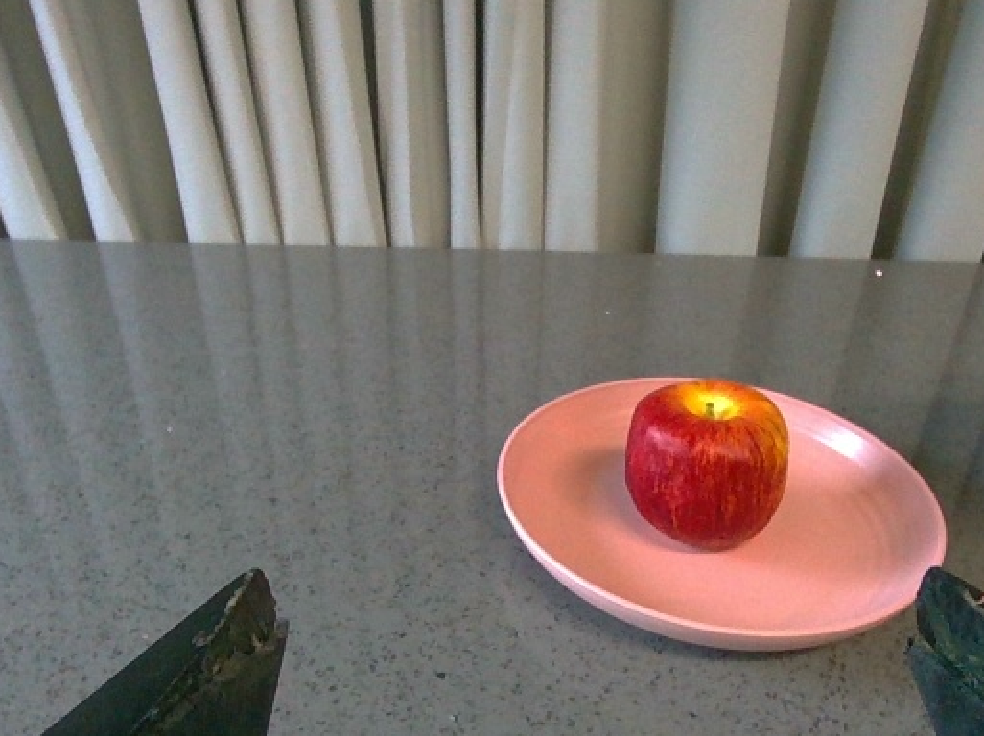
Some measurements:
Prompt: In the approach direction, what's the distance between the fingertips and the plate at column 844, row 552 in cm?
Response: 18.5 centimetres.

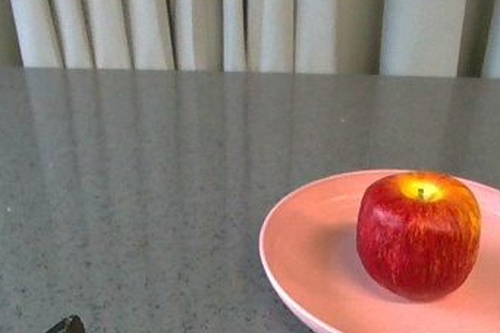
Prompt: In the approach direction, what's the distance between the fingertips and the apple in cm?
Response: 18.3 centimetres.

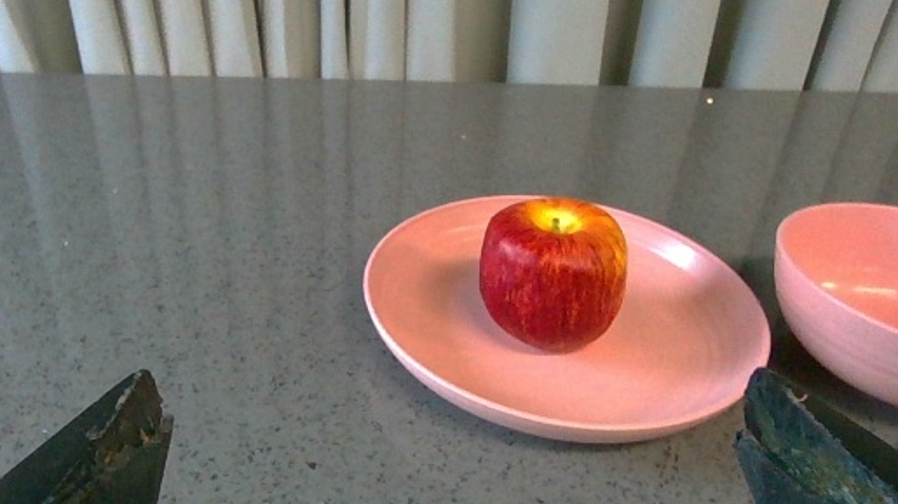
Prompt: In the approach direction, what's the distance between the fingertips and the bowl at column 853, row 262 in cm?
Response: 23.6 centimetres.

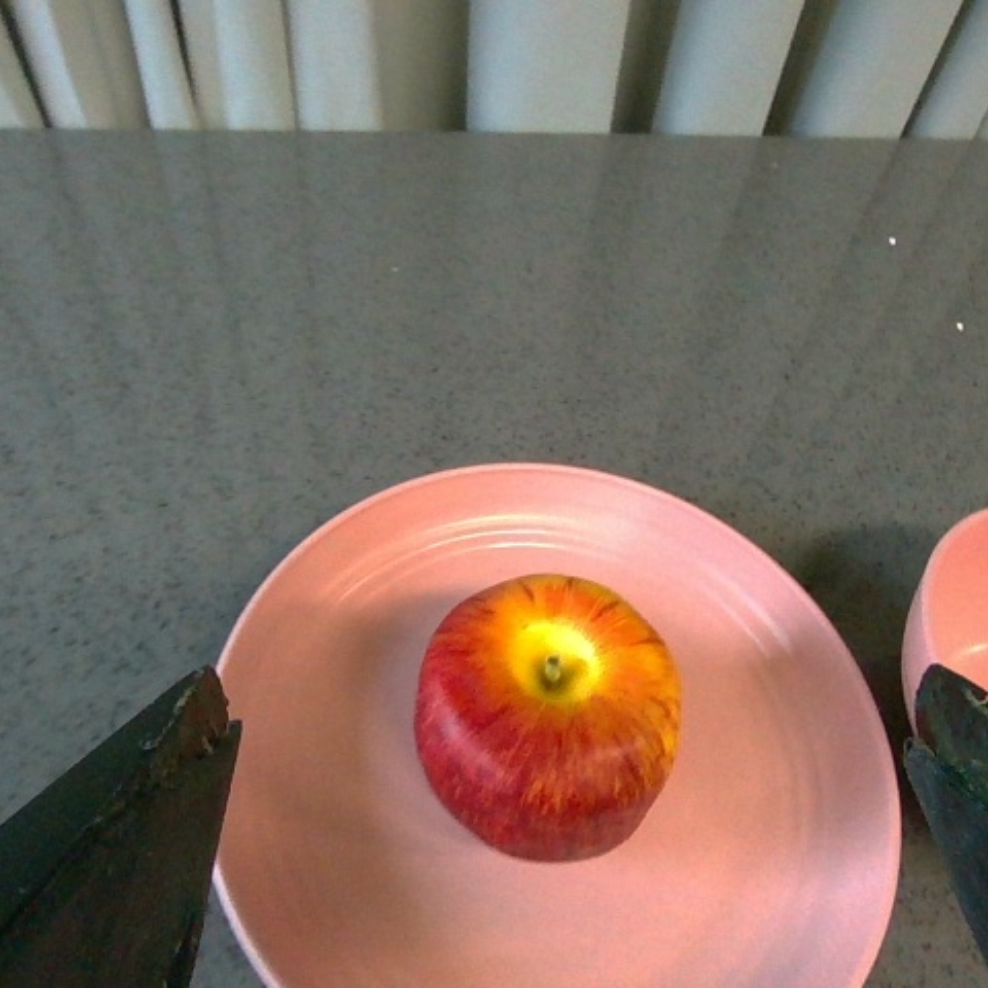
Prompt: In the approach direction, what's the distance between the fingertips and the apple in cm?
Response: 6.8 centimetres.

